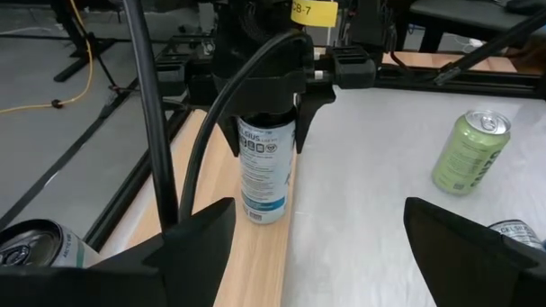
Compute the x-y correction (tool frame, no approach) needed to point the gripper at the silver can near (514, 229). Answer: The horizontal and vertical correction to target the silver can near (514, 229) is 0.253 meters to the right and 0.138 meters down.
how far is the hand from the green can near (478, 139) at the finger tips Answer: The distance separating the green can near (478, 139) from the fingertips is 0.344 meters.
The label near (315, 13) - up or down from the gripper axis in the wrist image? Answer: Going by the hand-eye camera, the hand must shift toward the label near (315, 13) up.
